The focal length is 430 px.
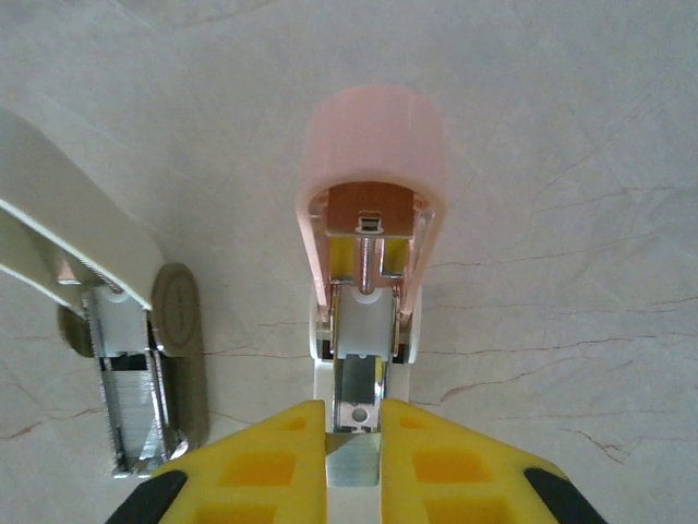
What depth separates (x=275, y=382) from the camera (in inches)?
5.21

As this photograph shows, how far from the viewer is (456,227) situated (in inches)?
4.90

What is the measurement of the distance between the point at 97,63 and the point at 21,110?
0.028m

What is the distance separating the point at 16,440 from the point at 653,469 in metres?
0.202

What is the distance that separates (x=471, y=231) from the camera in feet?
0.408

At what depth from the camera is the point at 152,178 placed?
127mm

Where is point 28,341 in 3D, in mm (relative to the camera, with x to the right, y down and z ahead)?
(-100, 25, 135)

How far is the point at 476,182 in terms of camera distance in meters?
0.123

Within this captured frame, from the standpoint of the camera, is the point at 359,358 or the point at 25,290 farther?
the point at 25,290

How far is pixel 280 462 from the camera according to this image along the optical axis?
6.9 centimetres

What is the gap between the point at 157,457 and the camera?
11.9cm

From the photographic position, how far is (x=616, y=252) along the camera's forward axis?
12.3 cm

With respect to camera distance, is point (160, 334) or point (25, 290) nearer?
point (160, 334)

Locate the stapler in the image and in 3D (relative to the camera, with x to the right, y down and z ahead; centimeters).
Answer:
(365, 329), at (0.5, 1.6, 10.7)

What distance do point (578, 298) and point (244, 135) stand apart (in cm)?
10.8

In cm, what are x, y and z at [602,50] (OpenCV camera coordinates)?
(7.1, -5.9, 11.7)

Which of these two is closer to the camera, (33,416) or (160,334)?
(160,334)

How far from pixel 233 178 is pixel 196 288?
1.37 inches
